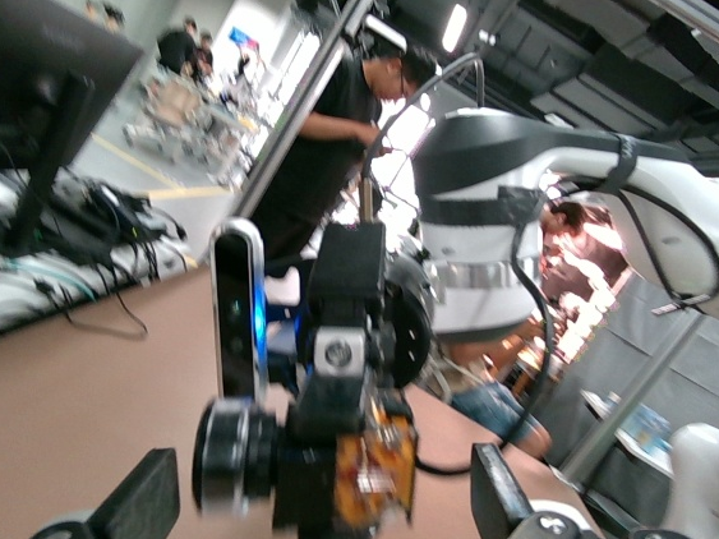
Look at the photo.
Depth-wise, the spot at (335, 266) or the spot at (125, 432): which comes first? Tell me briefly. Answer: The nearer one is the spot at (335, 266).
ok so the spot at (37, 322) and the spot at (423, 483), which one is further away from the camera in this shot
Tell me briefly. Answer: Farther: the spot at (423, 483)
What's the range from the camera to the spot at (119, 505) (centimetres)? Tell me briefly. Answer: Approximately 11.6 cm.
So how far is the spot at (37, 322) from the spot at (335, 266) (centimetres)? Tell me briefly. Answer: 70.3 cm or so.
